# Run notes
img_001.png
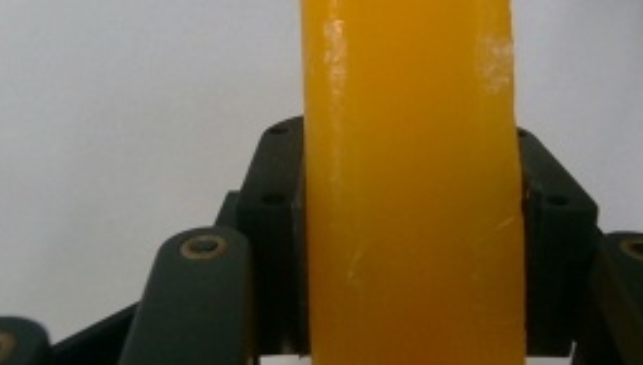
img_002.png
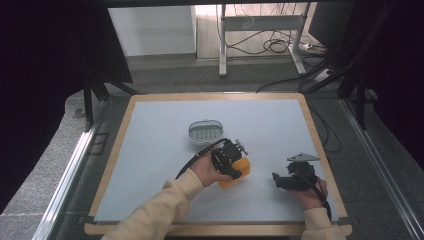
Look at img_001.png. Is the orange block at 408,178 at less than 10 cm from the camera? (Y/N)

Y

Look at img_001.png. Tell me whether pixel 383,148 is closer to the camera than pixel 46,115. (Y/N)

Y

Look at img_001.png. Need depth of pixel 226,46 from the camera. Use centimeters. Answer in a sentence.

I'd estimate 17.6 cm.

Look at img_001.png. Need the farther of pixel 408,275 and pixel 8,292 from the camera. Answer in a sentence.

The farther one is pixel 8,292.

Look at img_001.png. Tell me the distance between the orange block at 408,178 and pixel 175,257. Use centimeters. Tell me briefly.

approx 3.4 cm

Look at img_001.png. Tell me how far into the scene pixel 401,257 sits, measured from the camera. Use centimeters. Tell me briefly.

Approximately 7.9 cm.

